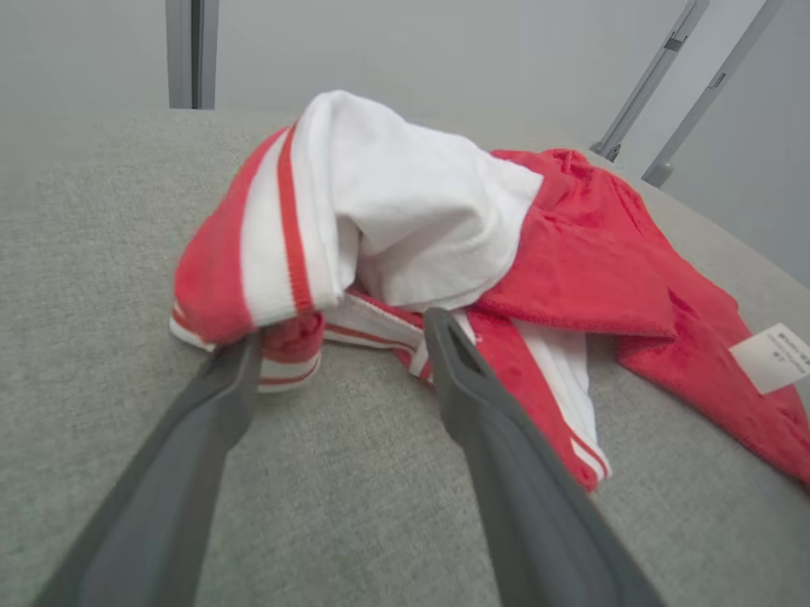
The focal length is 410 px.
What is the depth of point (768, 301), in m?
0.309
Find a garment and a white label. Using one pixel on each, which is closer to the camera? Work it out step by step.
Garment: at (379, 224), depth ≈ 12.4 cm
White label: at (776, 359), depth ≈ 18.2 cm
Comparison: 12.4 < 18.2
Closer to the camera: garment
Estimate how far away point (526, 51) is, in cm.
77.0
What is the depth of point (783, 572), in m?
0.146
